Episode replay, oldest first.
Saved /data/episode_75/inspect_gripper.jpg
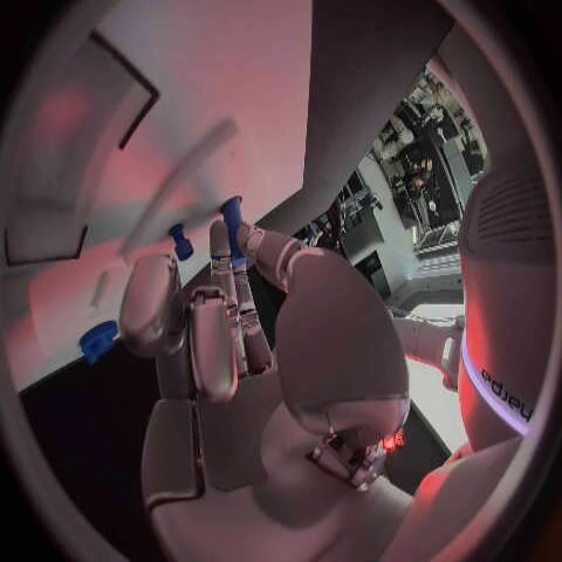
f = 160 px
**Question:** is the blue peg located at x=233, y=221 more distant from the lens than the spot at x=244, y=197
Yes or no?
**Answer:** no

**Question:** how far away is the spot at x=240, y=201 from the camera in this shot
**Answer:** 13.9 cm

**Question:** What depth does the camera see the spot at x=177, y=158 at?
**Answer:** 6.2 cm

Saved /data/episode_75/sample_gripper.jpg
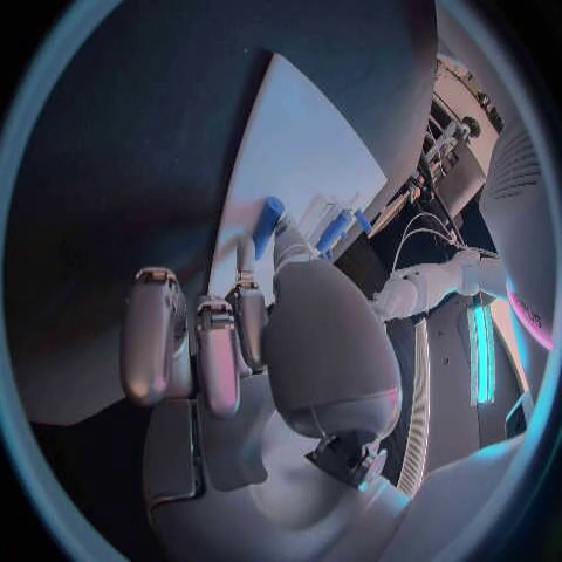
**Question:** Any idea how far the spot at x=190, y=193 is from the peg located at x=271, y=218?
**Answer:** 5.7 cm

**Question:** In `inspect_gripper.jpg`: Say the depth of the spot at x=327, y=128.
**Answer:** 12.4 cm

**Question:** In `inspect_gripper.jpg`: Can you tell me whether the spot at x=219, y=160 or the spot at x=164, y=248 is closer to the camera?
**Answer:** the spot at x=219, y=160

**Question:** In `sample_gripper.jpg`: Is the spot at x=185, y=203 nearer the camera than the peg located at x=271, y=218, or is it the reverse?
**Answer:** the spot at x=185, y=203

